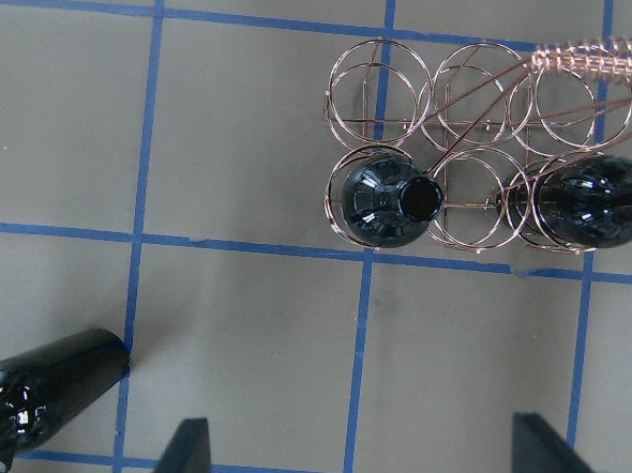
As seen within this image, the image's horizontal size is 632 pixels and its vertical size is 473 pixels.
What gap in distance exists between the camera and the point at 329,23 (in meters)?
0.523

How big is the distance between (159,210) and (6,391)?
22.3 cm

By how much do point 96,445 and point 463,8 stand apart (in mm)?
605

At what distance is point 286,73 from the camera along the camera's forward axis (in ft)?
1.715

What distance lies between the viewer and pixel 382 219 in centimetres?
34.4

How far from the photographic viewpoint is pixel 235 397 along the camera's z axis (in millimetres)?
525

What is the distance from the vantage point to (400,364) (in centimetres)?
52.5

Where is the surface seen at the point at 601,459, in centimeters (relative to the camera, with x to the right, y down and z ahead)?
(31.0, 24.3, 52.7)

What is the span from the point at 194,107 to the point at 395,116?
212mm

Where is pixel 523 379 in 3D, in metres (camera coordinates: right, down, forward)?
(0.223, 0.154, 0.526)

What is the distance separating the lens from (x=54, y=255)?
0.523 meters

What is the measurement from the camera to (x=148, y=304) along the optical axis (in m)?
0.524

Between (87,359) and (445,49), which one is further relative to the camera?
(445,49)

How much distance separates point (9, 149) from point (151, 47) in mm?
183

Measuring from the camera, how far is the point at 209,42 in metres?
0.522

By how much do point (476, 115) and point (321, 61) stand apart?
17.3 centimetres

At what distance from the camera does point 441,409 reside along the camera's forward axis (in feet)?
1.725

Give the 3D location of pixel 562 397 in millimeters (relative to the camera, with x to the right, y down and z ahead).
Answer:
(266, 174, 527)

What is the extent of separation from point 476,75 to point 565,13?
11.7 cm
